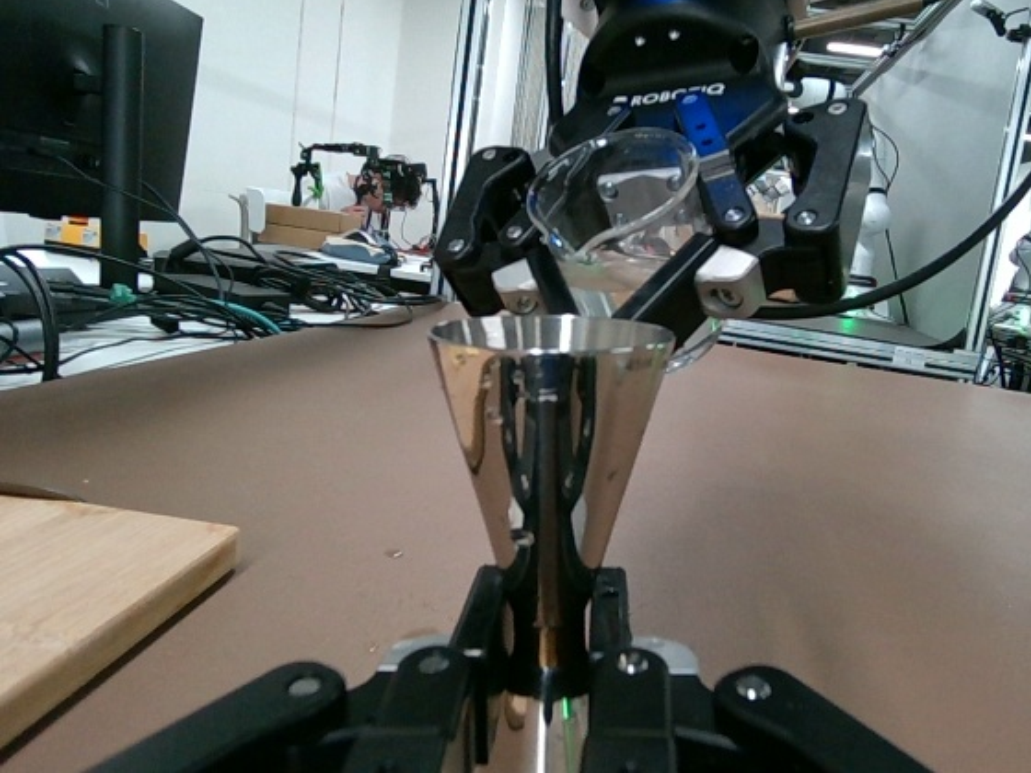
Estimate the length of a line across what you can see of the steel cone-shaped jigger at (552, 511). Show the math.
Physical size ≈ 7.3 cm
Edges: (552, 317), (552, 700)
Size in pixels = 700 - 317 = 383 px
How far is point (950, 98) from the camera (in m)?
2.33
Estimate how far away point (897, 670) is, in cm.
30.7
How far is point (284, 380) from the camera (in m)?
0.64
